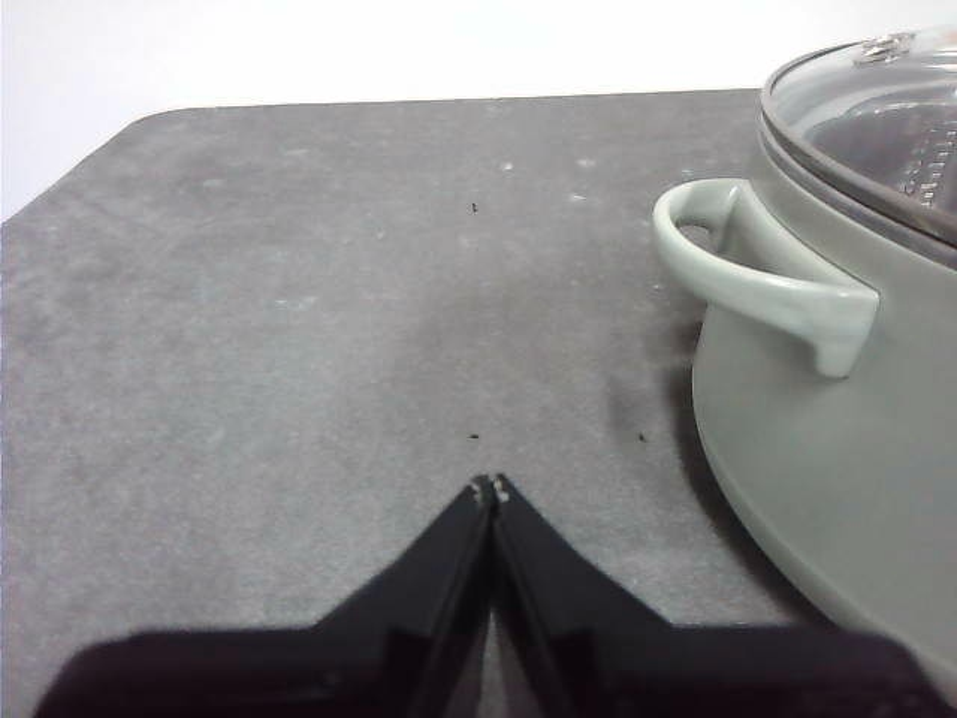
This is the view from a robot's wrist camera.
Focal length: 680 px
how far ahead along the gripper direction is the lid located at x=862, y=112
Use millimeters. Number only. 155
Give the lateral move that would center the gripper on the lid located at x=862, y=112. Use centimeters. 13.8 right
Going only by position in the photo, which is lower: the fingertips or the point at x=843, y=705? the point at x=843, y=705
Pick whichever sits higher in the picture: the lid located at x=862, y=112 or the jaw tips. the lid located at x=862, y=112
